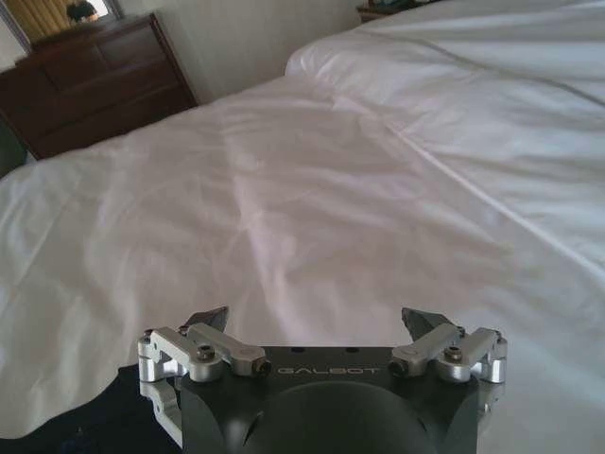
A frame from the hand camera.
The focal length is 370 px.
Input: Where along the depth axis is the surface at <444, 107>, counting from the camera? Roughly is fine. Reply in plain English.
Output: Relative to the camera, the surface at <444, 107> sits at a depth of 569 mm.
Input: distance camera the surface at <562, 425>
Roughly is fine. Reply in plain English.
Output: In camera coordinates, the surface at <562, 425> has a depth of 255 mm.
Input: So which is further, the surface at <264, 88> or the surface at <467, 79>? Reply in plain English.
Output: Of the surface at <264, 88> and the surface at <467, 79>, the camera is farther from the surface at <264, 88>.
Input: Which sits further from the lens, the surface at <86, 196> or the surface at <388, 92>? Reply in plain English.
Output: As for the surface at <388, 92> and the surface at <86, 196>, the farther away is the surface at <86, 196>.
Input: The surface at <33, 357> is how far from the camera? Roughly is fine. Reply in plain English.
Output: The z-distance from the camera to the surface at <33, 357> is 460 mm.
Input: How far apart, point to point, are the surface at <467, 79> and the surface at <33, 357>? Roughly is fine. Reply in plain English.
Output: The surface at <467, 79> and the surface at <33, 357> are 729 mm apart.
